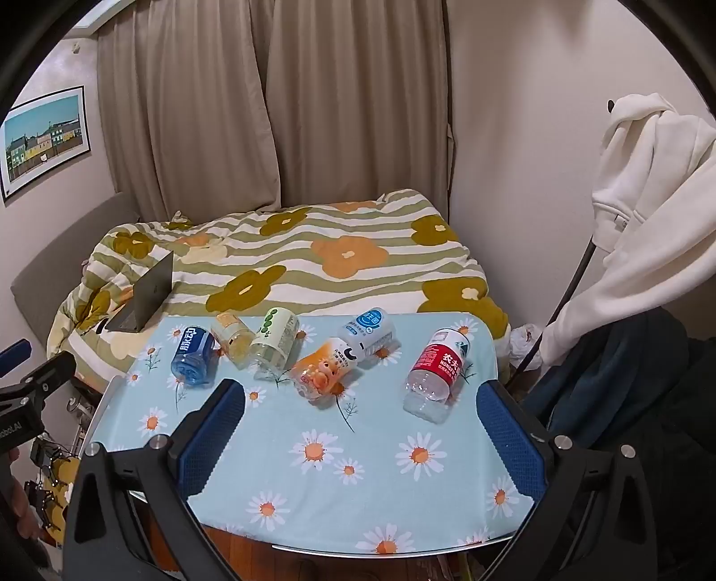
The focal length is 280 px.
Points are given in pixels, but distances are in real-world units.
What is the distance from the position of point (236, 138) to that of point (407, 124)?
972 mm

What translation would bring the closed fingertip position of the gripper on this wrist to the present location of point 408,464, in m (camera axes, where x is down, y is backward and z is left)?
(0.163, -0.169, -0.061)

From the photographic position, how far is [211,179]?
1.368 m

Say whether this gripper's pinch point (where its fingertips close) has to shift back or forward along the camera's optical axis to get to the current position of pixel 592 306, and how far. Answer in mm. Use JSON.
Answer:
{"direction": "forward", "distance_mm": 70}

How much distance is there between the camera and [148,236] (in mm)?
1167

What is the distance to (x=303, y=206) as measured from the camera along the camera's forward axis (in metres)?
1.428

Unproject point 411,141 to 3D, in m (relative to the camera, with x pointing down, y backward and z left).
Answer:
(-0.954, -1.382, -0.309)

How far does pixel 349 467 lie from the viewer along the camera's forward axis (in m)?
0.299

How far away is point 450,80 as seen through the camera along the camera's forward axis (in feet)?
3.464

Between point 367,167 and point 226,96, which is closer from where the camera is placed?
point 226,96

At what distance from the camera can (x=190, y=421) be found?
0.246 ft

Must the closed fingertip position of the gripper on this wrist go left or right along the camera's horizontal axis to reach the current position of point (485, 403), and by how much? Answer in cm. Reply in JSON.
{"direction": "right", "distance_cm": 5.2}

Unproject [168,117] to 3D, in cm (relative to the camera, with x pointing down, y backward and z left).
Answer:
(-113.6, -106.0, 115.5)

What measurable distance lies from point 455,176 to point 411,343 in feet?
4.062

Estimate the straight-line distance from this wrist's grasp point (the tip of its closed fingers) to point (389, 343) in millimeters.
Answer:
333

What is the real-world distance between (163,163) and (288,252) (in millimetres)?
1244

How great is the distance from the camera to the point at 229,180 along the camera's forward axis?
1373 millimetres

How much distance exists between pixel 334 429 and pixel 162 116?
189.5 centimetres

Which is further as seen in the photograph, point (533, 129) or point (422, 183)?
point (422, 183)

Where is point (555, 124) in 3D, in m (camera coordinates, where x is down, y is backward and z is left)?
(-0.510, -0.497, -0.554)

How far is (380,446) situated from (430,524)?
0.407ft

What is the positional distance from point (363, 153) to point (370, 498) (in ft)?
5.181

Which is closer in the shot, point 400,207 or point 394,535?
point 394,535

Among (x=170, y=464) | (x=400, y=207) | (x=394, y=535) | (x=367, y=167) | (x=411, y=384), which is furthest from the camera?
(x=367, y=167)

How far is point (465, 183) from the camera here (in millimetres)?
1223

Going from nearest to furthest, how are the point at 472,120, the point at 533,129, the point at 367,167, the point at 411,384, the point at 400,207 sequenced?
the point at 411,384, the point at 533,129, the point at 472,120, the point at 400,207, the point at 367,167

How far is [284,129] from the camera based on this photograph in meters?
1.233
